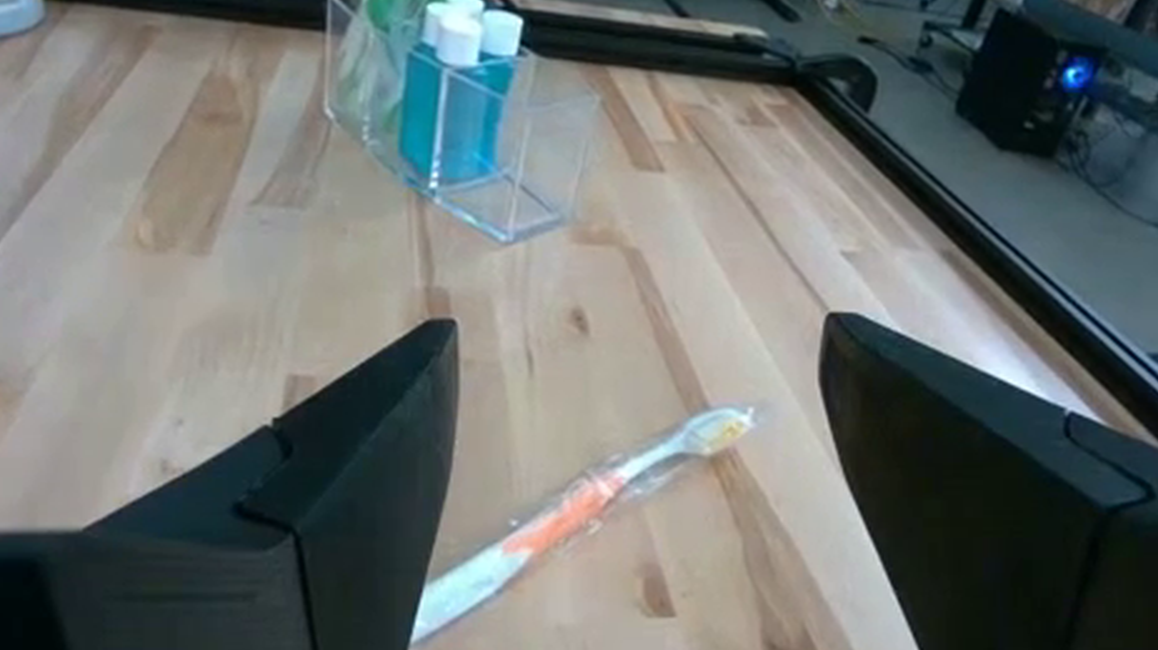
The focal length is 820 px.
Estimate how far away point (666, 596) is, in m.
0.267
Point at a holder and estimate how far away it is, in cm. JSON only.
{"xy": [478, 131], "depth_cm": 46.6}
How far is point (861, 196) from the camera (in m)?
0.574
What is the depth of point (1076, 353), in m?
0.438
